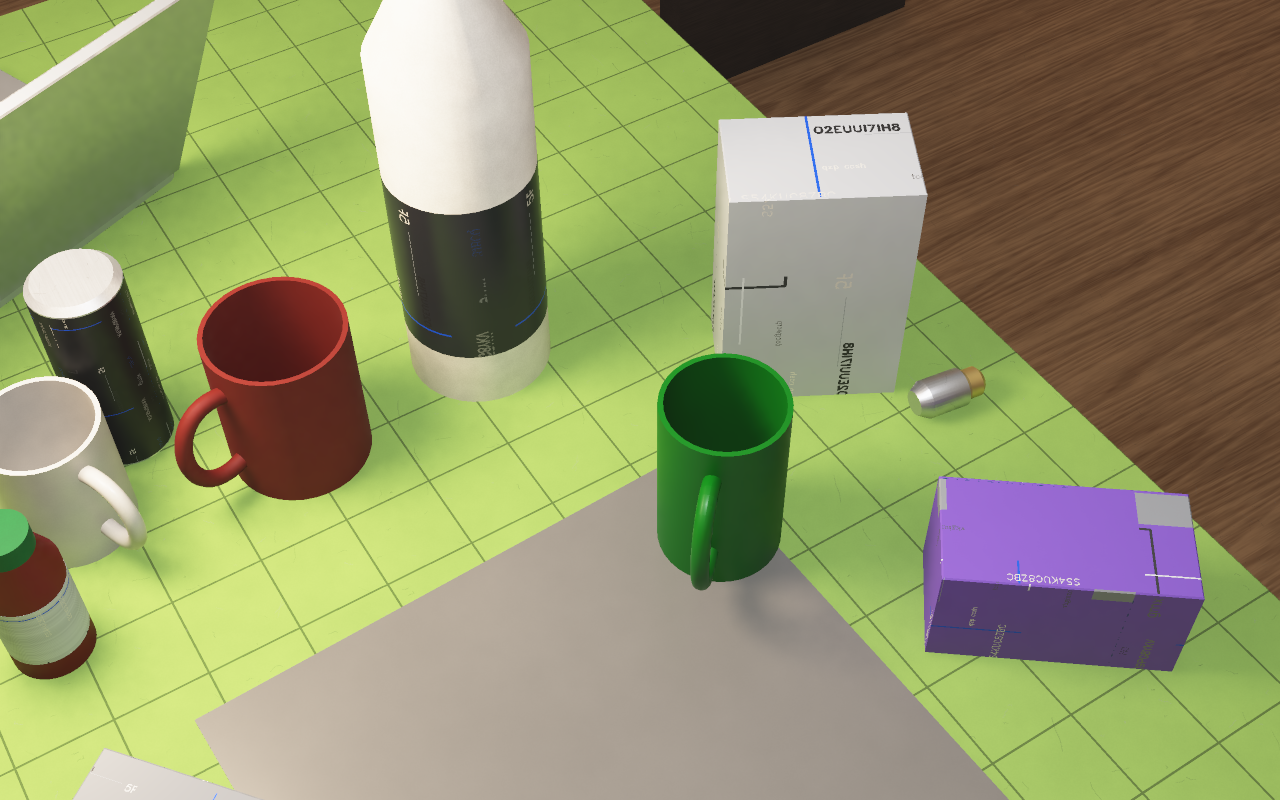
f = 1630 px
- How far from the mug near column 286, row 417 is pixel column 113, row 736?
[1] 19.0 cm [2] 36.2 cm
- 1
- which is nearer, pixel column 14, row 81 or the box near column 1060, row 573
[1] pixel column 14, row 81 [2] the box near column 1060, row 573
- 2
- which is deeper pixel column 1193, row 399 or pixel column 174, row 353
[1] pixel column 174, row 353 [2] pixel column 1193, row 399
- 2
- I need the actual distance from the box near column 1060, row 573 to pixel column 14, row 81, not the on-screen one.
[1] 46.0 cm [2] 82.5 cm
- 2
